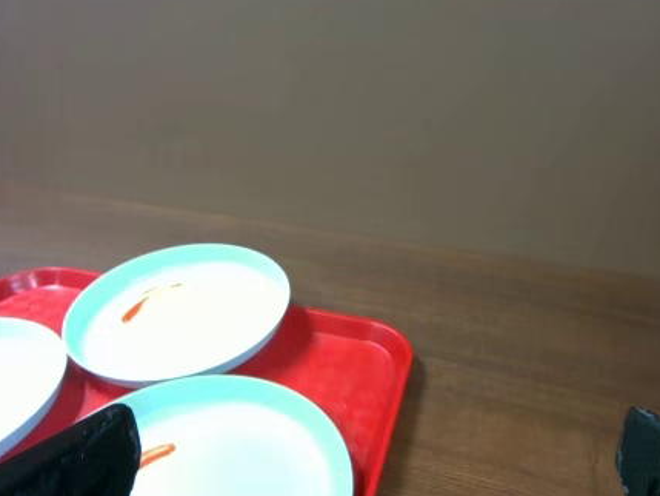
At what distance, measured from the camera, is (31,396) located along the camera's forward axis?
36.8 centimetres

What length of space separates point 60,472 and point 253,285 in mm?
402

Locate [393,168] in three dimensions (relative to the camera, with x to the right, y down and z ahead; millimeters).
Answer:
(78, -96, 602)

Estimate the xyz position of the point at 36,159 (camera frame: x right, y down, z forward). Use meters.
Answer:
(-0.435, -0.132, 0.784)

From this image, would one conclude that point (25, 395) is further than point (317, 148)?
No

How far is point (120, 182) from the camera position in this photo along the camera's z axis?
29.54 inches

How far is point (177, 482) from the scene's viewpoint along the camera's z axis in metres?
0.303

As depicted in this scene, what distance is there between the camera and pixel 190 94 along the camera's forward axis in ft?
2.144

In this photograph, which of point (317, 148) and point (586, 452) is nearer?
point (586, 452)

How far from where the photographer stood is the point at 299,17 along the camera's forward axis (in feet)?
1.855

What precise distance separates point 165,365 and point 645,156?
510mm

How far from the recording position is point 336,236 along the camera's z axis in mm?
651

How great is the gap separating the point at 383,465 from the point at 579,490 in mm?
123

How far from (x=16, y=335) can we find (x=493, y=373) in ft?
1.258

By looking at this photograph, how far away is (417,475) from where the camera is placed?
310 millimetres

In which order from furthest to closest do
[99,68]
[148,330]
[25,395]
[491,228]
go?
[99,68] → [491,228] → [148,330] → [25,395]

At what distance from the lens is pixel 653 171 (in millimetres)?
504

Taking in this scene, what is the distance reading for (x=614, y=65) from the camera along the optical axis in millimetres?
477

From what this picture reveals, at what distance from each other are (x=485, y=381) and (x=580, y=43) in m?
0.351

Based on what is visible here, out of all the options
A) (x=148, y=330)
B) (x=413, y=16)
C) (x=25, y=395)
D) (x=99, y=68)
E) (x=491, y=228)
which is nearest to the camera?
(x=25, y=395)

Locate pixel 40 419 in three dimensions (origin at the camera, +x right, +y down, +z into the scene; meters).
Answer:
(-0.181, 0.108, 0.333)

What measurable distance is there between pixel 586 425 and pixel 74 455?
35.8 centimetres
